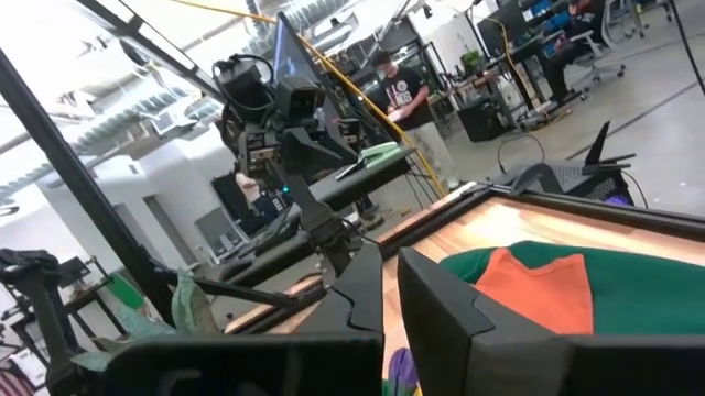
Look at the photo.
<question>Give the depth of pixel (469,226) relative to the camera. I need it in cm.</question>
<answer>Roughly 72.2 centimetres.</answer>
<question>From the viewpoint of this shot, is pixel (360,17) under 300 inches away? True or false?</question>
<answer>true</answer>
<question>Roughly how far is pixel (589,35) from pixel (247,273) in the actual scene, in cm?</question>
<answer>Straight line: 517.0 centimetres.</answer>
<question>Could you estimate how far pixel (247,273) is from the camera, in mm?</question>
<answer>Approximately 1082 millimetres.</answer>
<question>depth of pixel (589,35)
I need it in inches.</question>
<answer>Its depth is about 171.9 inches.</answer>
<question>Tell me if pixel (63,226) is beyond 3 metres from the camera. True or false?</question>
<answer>true</answer>
